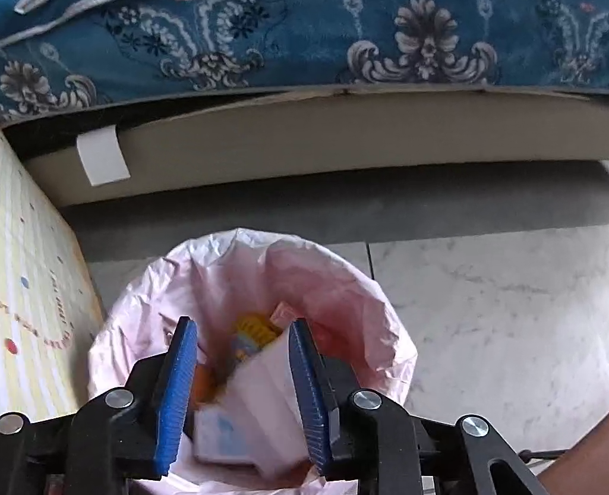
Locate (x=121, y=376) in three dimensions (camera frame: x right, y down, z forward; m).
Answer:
(-0.161, 0.119, 0.287)

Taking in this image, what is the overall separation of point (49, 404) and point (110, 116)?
44.7 centimetres

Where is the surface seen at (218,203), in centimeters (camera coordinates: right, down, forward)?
(-18.8, -9.7, 79.1)

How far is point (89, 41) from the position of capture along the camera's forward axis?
1.214 ft

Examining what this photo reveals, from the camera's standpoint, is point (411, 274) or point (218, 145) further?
point (411, 274)

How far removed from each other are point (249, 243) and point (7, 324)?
0.24 meters

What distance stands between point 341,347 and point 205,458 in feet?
0.64

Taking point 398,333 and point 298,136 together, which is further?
point 298,136

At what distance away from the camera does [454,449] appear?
68mm

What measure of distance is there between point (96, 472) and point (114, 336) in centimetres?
29.2

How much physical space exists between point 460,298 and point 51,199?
806 millimetres

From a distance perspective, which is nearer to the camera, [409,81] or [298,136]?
[409,81]

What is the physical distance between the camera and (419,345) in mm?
559

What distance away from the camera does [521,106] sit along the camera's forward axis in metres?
0.53

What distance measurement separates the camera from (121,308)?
0.32 metres

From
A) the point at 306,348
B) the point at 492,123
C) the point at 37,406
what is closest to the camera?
the point at 306,348

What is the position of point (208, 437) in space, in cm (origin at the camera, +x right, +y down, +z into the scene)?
(-9.8, 21.3, 35.9)

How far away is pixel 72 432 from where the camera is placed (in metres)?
0.06

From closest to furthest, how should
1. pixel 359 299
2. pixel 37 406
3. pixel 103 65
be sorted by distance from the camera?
pixel 37 406
pixel 359 299
pixel 103 65

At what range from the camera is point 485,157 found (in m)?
0.63

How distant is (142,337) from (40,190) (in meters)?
0.44

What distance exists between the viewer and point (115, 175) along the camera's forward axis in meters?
0.56

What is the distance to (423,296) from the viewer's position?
0.62 m
